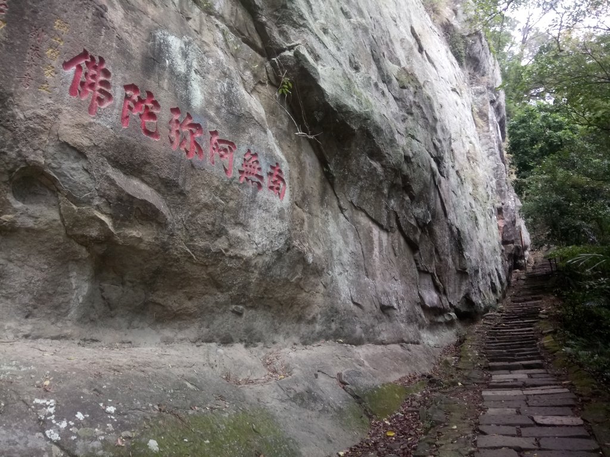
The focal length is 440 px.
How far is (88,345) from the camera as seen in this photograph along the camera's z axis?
3.80 metres

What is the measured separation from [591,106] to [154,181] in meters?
8.22

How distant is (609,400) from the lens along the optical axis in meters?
5.52

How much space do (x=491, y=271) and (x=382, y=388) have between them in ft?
35.4

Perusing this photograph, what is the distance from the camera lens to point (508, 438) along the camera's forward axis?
15.5ft

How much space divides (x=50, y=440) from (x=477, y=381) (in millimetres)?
6559

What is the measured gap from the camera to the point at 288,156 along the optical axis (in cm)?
636

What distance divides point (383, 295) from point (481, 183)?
1139 cm

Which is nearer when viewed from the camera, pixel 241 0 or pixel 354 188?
pixel 241 0

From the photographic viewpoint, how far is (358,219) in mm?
7625

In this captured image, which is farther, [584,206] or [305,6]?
[584,206]

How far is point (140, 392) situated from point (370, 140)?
5671 millimetres

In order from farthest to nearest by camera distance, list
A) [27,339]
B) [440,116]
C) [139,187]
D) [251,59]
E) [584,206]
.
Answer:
1. [584,206]
2. [440,116]
3. [251,59]
4. [139,187]
5. [27,339]

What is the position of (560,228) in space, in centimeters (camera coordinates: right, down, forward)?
(943, -1, 1611)

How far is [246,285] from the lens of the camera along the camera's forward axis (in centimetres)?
514

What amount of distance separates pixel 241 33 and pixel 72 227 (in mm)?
3782

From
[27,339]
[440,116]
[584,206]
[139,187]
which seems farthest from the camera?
[584,206]

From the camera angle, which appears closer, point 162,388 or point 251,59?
point 162,388

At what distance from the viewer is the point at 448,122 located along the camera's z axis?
14.4 m

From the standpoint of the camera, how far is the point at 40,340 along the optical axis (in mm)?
3535

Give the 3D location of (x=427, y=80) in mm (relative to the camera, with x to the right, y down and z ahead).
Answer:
(3716, -4512, 13266)

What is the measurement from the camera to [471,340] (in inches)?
412

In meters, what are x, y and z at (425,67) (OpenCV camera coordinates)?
(3.75, -5.04, 13.66)
